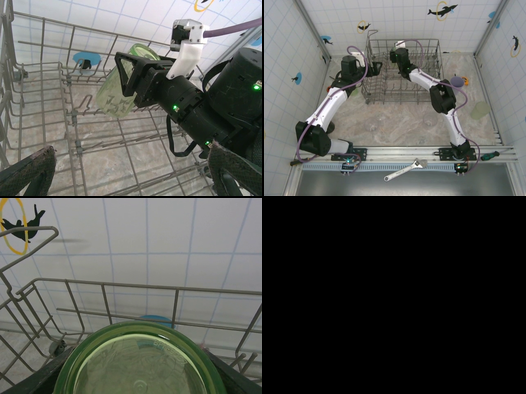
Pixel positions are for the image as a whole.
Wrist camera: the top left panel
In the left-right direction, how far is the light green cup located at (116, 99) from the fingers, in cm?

3.1 cm to the left

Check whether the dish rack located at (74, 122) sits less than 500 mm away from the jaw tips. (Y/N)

Y

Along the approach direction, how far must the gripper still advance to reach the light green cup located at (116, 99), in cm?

about 21.2 cm

